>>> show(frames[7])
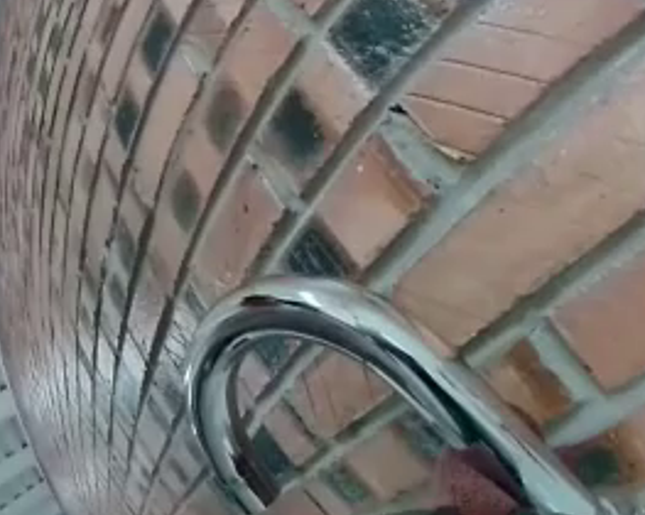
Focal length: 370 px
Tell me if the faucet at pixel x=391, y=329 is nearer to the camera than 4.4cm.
no
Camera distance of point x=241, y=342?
14.6cm.
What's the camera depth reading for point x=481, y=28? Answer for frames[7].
It's roughly 14.6cm from the lens.
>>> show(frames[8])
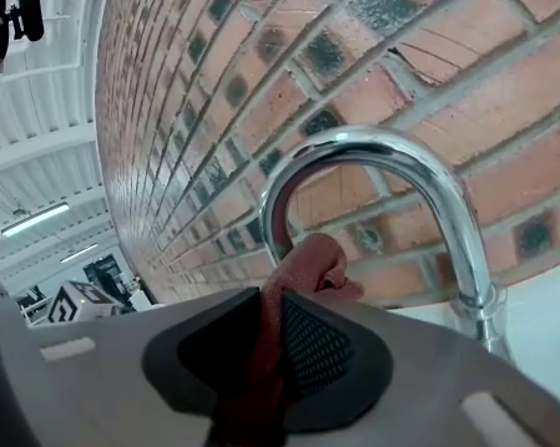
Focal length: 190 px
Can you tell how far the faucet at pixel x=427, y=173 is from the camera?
Depth: 7.8cm.
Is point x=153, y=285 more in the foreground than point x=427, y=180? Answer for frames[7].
no
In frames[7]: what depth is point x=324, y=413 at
I'd say 25.4cm.
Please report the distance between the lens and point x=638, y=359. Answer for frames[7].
It's about 11.5cm away.
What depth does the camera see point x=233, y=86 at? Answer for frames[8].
Depth: 20.4cm.
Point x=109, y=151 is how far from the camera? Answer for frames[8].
95.2cm or so.
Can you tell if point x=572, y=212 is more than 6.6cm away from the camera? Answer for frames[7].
yes
